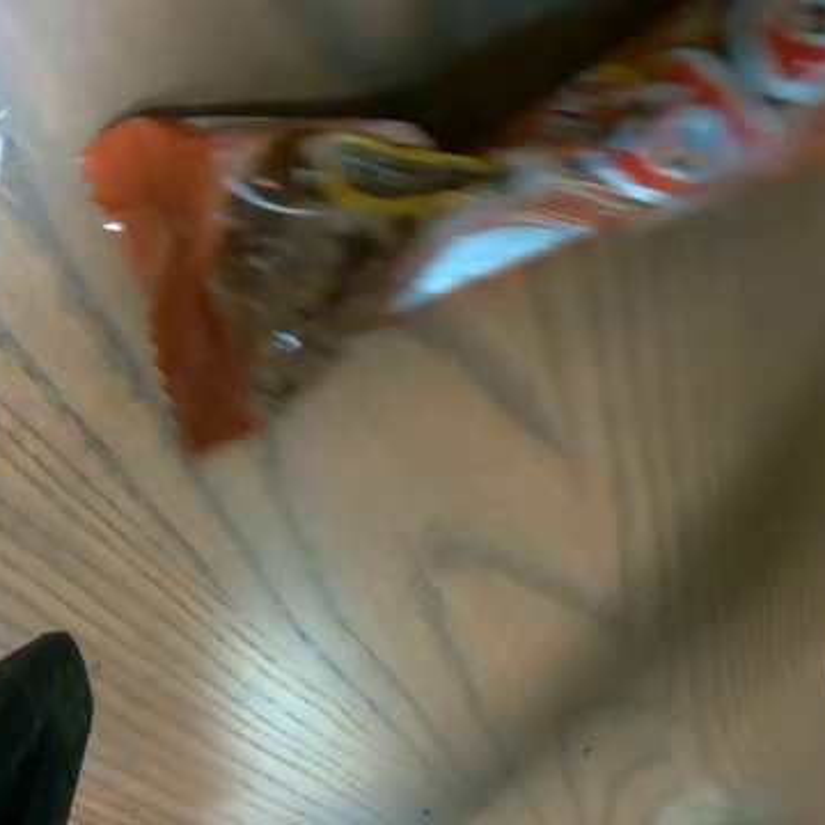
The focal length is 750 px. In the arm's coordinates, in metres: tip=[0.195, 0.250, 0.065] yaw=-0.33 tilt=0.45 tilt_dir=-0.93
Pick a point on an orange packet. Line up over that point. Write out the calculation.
Orange packet: at (475, 186)
Spot straight below the gripper: (304, 353)
Gap right in the picture: about 0.026 m
Gap up in the picture: about 0.043 m
Picture right, in the arm's axes = (cos(yaw), sin(yaw)) = (cos(-0.33), sin(-0.33)) = (0.946, -0.324)
Picture up, in the arm's axes = (-sin(yaw), cos(yaw)) = (0.324, 0.946)
Move = gap right * picture right + gap up * picture up = 0.026 * (0.946, -0.324) + 0.043 * (0.324, 0.946) = (0.039, 0.032) m
New position = tip + move = (0.195, 0.250) + (0.039, 0.032) = (0.234, 0.282) m
Distance to move = sqrt(0.039^2 + 0.032^2) = 0.050 m
Lined up before the move (within 0.02 m)? 0.050 >= 0.02, so no
